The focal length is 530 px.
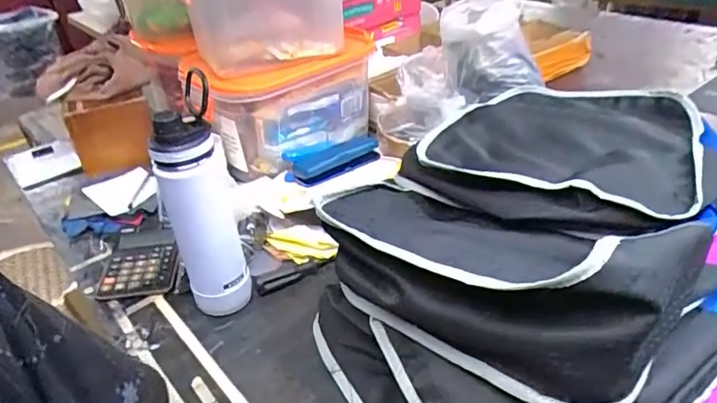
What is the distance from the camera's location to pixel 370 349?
59.4 centimetres

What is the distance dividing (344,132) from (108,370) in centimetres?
76.1

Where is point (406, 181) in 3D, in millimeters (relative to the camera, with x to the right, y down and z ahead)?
(60, -25, 651)

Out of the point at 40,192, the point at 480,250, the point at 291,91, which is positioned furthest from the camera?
the point at 40,192

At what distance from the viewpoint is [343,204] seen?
554 mm

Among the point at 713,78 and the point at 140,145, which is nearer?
the point at 140,145

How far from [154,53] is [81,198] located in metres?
0.376

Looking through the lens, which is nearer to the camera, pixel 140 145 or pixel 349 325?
pixel 349 325

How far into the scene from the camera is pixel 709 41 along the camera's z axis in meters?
1.247

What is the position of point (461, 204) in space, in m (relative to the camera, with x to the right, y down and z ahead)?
(0.115, 0.004, 0.590)

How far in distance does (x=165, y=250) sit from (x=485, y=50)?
0.616m

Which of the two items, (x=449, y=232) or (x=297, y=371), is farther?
(x=297, y=371)

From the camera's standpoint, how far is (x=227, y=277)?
65.9 cm

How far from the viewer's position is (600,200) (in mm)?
503

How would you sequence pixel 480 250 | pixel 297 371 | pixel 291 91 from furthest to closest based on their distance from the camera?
pixel 291 91 → pixel 297 371 → pixel 480 250

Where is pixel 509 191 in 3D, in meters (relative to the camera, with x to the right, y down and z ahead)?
(0.158, -0.011, 0.553)

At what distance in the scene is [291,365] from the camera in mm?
613

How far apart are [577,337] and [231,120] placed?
0.673m

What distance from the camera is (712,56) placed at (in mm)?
1160

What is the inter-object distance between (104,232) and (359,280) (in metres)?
0.539

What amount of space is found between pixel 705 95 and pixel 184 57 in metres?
1.007

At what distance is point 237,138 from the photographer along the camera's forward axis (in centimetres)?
92.3

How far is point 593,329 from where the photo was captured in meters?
0.401
